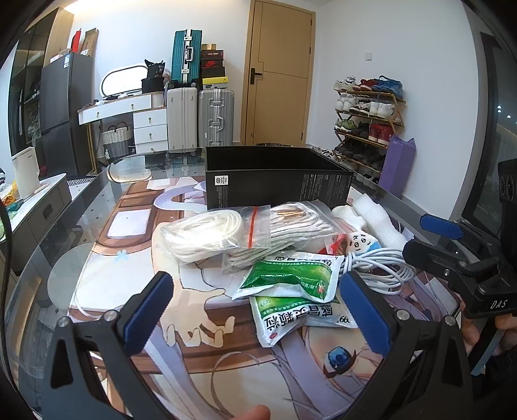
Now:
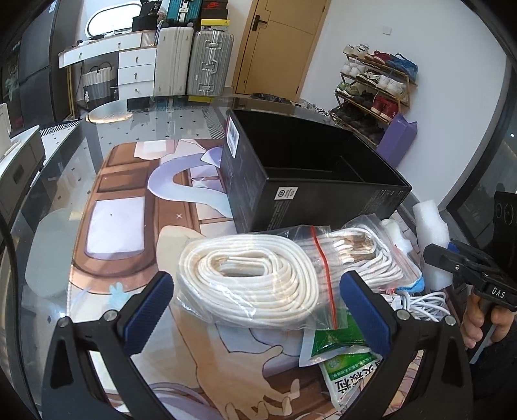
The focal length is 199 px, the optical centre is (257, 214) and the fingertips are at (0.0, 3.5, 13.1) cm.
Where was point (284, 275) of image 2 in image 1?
[219, 223]
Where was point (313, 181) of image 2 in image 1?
[243, 170]
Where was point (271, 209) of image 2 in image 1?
[216, 193]
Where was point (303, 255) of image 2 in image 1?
[235, 214]
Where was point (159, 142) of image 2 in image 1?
[165, 179]
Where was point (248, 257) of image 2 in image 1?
[202, 220]
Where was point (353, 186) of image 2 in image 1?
[282, 172]
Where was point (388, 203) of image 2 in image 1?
[329, 189]
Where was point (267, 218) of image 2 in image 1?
[216, 202]
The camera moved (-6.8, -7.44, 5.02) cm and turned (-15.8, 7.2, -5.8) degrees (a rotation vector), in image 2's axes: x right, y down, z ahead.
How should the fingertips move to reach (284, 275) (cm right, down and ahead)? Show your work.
In image 1: (219, 223)
Lens distortion: small
Corrected for the turn = (219, 223) rotated by (15.8, -7.2, 5.8) degrees = (193, 161)
Disparity in y = 161 - 275 = -114 px
Pixels from centre = 161 - 214 = -53 px
Depth = (focal length * move down - pixels from centre * move ahead) / disparity = (199 * (-7.44) - (-53) * 5.02) / (-114) = (-1480.56 - (-266.06)) / (-114) = -1214.5 / (-114) = 10.7 cm
Right of the camera ~ 1.5 cm
Down from the camera ~ 3.4 cm
From the fingertips = (right, down, depth) - fingertips = (1.5, 3.4, 10.7) - (0.0, 3.5, 13.1) = (1.5, -0.1, -2.4) cm
If I closed now, would that point be between the fingertips? yes
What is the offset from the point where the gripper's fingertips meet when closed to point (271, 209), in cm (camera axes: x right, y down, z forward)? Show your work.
In image 1: (216, 193)
Lens distortion: small
Corrected for the turn = (216, 193) rotated by (15.8, -7.2, 5.8) degrees = (190, 126)
Disparity in y = 126 - 209 = -83 px
Pixels from centre = 126 - 214 = -88 px
Depth = (focal length * move down - pixels from centre * move ahead) / disparity = (199 * (-7.44) - (-88) * 5.02) / (-83) = (-1480.56 - (-441.76)) / (-83) = -1038.8 / (-83) = 12.5 cm
Right of the camera = (x - centre x) * depth / focal length = (271 - 257) * 12.5 / 199 = 0.9 cm
Down from the camera = (y - centre y) * depth / focal length = (209 - 214) * 12.5 / 199 = -0.3 cm
From the fingertips = (right, down, depth) - fingertips = (0.9, -0.3, 12.5) - (0.0, 3.5, 13.1) = (0.9, -3.8, -0.6) cm
If I closed now, would that point be between the fingertips? no
